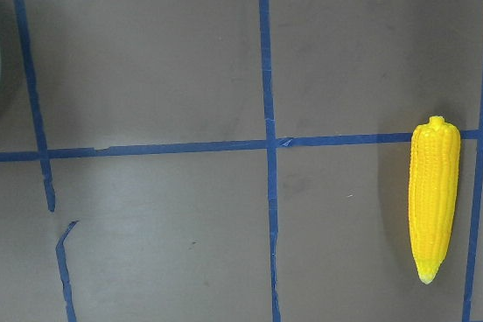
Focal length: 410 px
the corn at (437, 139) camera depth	0.408m
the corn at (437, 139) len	0.188m
